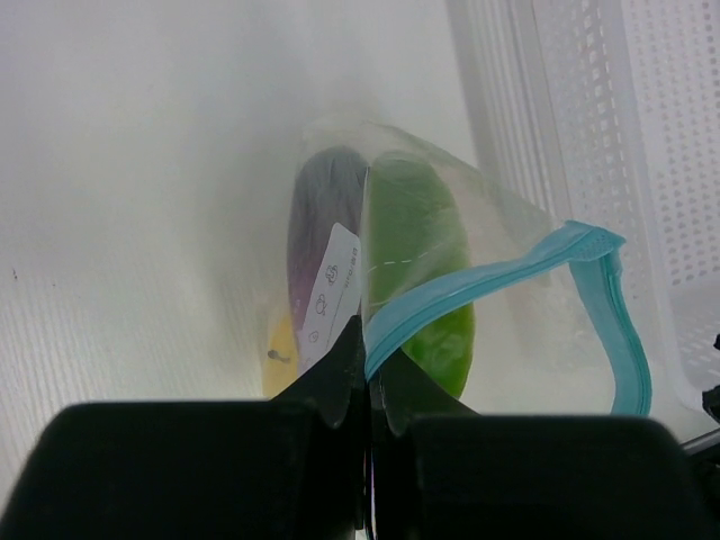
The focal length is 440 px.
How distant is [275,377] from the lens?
0.30 meters

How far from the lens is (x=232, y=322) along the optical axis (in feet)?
0.95

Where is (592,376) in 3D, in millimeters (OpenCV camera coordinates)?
(192, 89, 370)

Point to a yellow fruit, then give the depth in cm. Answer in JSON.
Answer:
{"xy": [282, 350], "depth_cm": 29.8}

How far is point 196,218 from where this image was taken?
0.922 feet

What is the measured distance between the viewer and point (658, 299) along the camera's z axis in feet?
1.26

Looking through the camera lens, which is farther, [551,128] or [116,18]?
[551,128]

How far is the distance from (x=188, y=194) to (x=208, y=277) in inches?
2.15

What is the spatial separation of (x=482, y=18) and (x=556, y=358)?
0.893ft

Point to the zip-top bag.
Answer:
(506, 253)

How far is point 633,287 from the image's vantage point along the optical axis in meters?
0.38

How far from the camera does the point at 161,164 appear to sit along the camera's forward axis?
10.79 inches

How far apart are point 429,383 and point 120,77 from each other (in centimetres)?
27.7

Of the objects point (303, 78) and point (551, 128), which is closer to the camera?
point (303, 78)

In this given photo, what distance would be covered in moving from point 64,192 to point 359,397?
26.0 centimetres

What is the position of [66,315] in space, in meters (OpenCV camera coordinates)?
(-0.182, 0.027, 0.264)

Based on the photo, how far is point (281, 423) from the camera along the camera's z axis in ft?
0.11

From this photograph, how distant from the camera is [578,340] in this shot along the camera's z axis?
36.4cm

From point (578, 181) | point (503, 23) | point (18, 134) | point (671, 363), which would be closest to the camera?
point (18, 134)
